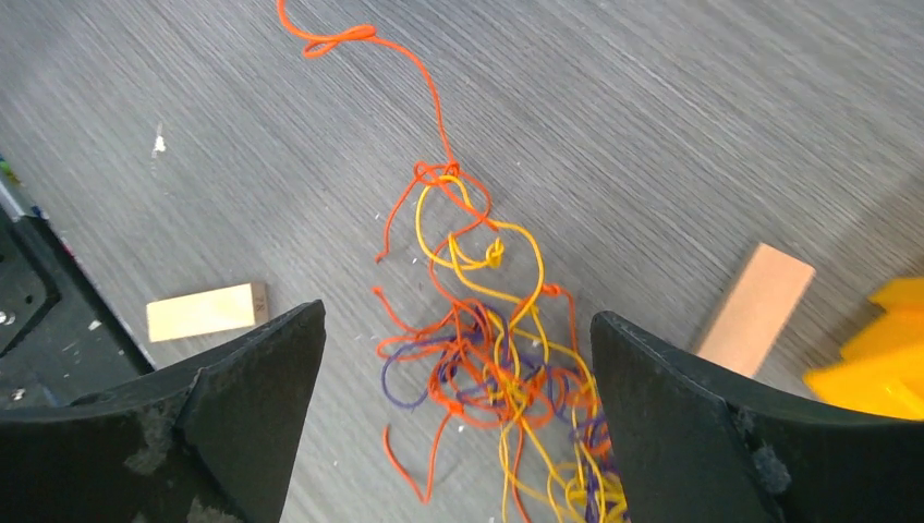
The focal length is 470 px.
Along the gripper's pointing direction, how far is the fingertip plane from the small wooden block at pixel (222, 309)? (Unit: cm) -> 7.2 centimetres
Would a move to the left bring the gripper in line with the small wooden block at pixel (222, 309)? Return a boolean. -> true
